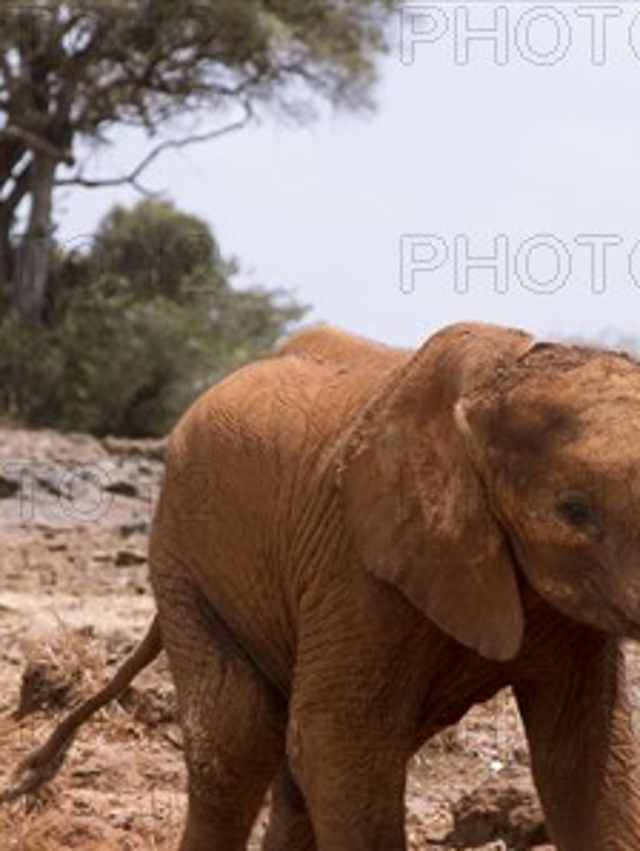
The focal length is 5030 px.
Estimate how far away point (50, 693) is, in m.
19.413
